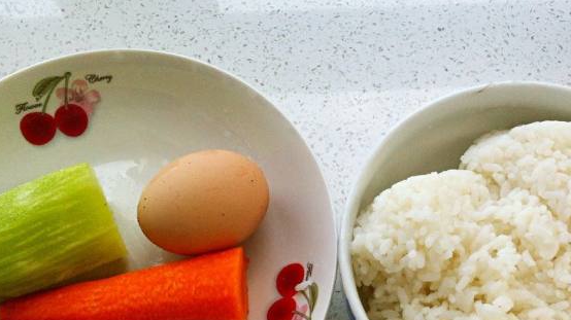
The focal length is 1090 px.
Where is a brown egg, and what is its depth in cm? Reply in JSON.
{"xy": [203, 202], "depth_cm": 46.9}
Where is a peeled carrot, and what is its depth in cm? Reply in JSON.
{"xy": [140, 298], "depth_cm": 48.2}
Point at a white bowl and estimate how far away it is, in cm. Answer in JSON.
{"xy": [443, 153], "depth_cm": 48.6}
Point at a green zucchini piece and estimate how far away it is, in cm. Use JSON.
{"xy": [28, 238], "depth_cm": 48.2}
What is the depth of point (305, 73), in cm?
54.6
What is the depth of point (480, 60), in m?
0.550
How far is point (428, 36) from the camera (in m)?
0.555
